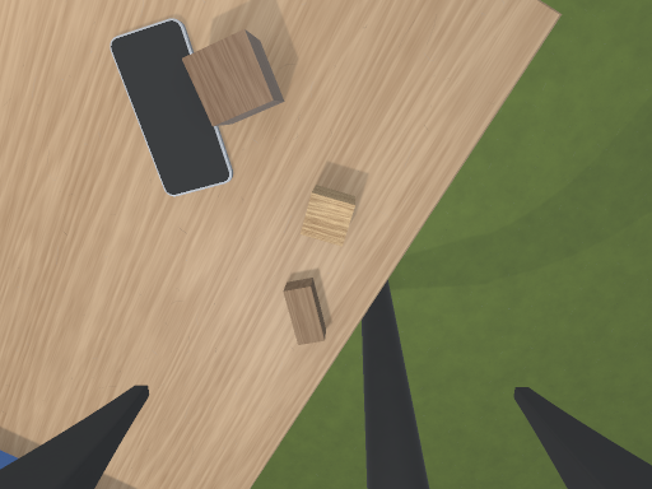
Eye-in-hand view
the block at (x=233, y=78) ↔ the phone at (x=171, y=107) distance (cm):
9.0
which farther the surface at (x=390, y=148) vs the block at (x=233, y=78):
surface at (x=390, y=148)
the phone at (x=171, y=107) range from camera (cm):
37.9
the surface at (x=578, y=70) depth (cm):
111.4
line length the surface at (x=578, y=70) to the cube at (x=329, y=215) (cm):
110.8
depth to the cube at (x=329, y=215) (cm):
36.8
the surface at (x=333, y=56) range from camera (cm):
36.4
